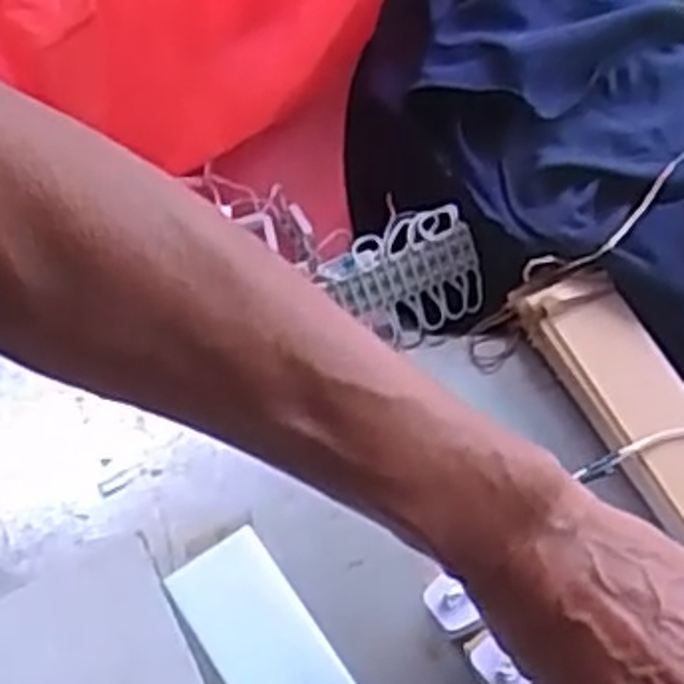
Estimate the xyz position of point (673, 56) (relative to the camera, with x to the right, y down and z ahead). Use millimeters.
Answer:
(190, -164, 628)

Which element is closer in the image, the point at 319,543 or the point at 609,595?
the point at 609,595

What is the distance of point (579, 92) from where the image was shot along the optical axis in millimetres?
614

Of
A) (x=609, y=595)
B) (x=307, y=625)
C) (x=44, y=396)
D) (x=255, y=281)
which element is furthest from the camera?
(x=44, y=396)

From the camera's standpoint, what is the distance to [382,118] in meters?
0.61

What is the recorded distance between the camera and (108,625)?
1.783ft

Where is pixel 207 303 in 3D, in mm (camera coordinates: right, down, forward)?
(-39, -11, 329)

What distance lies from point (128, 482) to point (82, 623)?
7.6 centimetres

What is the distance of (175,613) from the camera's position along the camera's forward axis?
539 millimetres

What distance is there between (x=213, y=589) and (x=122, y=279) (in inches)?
10.27

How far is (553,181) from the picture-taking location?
58.2cm

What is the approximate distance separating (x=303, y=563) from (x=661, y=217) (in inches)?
10.11

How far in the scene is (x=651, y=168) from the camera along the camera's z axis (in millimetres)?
581

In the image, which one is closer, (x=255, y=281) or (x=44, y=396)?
(x=255, y=281)

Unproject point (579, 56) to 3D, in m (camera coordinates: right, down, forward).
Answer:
(0.133, -0.160, 0.616)

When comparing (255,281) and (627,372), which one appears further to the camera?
(627,372)

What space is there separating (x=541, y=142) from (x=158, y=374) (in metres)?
0.33

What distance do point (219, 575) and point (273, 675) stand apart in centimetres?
5.8

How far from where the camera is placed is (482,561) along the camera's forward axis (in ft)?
1.24

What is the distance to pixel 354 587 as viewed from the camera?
0.54 metres

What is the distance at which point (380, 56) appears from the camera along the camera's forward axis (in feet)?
2.10

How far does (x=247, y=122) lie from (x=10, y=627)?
0.30 metres

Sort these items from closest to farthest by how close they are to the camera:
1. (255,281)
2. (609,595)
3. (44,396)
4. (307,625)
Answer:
(255,281) → (609,595) → (307,625) → (44,396)
